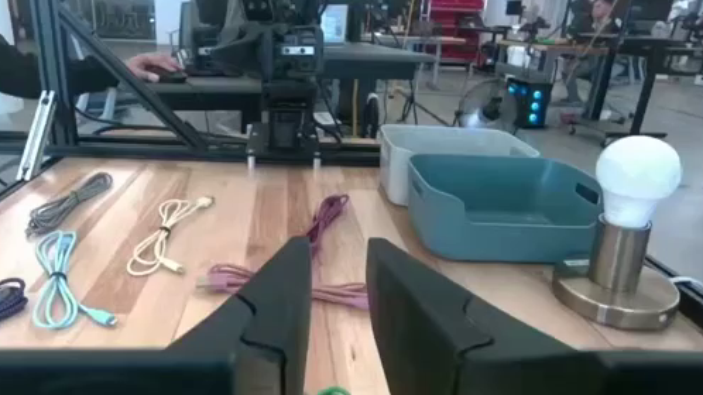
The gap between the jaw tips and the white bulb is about 37.2 cm.
